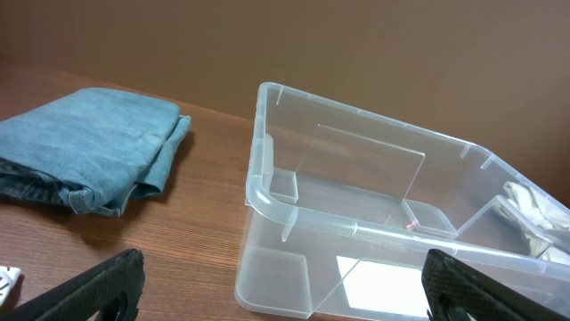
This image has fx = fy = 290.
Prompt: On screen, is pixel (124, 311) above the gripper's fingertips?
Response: Nope.

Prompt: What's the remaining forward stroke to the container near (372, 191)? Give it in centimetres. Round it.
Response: Something like 36 cm.

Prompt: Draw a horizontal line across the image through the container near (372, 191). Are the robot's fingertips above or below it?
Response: The robot's fingertips appear below the container near (372, 191) in the image.

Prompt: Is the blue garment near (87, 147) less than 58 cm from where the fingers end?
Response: yep

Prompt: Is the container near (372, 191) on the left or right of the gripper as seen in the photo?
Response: Going by the photo, right.

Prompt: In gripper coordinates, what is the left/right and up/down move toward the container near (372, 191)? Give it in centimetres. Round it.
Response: Shift 15 cm to the right and 19 cm down.

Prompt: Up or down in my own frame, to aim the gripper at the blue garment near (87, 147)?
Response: Shift down.

